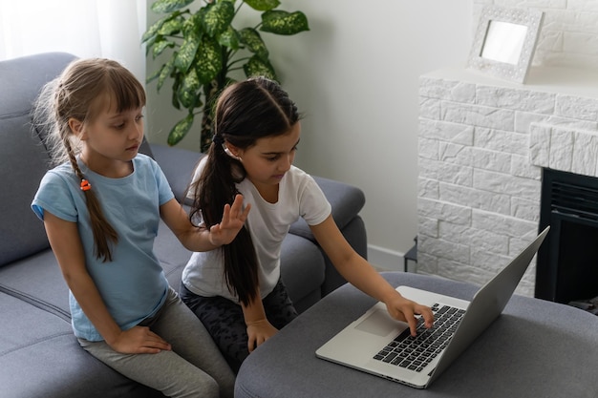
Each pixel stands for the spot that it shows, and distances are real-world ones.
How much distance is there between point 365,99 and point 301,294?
1.05m

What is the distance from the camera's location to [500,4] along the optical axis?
2584 mm

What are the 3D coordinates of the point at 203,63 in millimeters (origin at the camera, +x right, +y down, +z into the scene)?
(-325, -463, 2818)

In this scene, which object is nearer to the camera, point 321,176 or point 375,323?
point 375,323

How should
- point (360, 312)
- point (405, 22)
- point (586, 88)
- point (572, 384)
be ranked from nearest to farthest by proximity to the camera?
point (572, 384) → point (360, 312) → point (586, 88) → point (405, 22)

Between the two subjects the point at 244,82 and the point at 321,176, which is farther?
the point at 321,176

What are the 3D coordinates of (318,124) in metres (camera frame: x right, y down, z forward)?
(0.08, -0.29, 3.21)

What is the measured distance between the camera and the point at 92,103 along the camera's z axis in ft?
5.47

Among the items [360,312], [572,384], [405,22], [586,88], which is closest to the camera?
[572,384]

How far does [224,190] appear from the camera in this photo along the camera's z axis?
1.78m

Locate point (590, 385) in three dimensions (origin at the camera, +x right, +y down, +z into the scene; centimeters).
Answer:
(54, 34, 152)

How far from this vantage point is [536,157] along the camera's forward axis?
2.42m

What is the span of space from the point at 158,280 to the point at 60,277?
42 centimetres

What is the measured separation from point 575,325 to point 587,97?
82cm

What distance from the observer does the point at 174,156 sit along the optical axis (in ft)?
8.82

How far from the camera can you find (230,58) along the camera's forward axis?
3.23m

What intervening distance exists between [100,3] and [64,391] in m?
1.64

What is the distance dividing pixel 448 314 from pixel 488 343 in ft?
0.42

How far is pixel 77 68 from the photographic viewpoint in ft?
5.57

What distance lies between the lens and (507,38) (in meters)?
2.51

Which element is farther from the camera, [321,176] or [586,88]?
[321,176]

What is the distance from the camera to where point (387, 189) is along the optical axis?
3.10 meters

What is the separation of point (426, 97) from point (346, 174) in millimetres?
663
